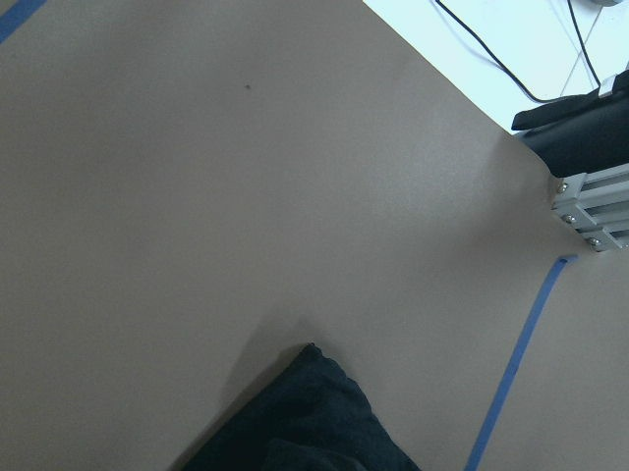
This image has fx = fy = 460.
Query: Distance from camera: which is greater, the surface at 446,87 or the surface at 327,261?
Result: The surface at 446,87.
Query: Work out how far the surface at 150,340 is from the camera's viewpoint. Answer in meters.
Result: Around 0.257 m.
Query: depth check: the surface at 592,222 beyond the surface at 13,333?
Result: Yes.
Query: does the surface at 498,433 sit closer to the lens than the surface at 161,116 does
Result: No.
